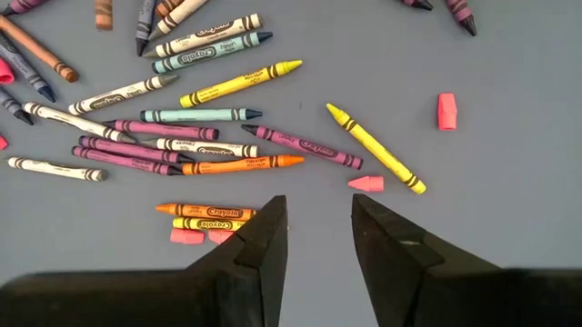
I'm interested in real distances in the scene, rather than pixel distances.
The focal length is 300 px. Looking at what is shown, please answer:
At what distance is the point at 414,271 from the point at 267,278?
32 millimetres

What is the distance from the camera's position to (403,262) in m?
0.066

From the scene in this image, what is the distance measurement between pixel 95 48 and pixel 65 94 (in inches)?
1.75

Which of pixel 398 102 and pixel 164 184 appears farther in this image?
pixel 164 184

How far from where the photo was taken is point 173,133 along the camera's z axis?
0.722 feet

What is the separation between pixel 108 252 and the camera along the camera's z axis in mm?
251

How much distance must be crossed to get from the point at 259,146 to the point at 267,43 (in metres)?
0.074

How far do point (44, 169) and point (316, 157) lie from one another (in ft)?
0.718

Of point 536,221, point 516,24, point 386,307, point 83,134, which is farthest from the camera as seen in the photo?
point 83,134

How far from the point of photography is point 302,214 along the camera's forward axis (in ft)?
0.747

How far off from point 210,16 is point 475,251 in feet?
0.848

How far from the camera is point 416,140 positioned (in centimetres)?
20.9

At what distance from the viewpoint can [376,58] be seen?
202 millimetres

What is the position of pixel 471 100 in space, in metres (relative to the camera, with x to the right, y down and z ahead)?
(0.124, -0.043, 0.201)

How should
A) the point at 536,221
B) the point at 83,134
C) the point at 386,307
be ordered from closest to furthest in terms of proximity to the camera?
the point at 386,307, the point at 536,221, the point at 83,134

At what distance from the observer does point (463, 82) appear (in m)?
0.199

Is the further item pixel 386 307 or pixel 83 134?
pixel 83 134

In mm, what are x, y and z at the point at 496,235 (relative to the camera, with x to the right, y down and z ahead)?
(152, 54, 216)

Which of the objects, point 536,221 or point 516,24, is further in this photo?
point 536,221

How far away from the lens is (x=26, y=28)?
22.3 cm

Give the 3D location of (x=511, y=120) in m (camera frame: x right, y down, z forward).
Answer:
(0.152, -0.029, 0.200)

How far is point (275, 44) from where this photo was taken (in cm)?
20.7

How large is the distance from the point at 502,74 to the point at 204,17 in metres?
0.208
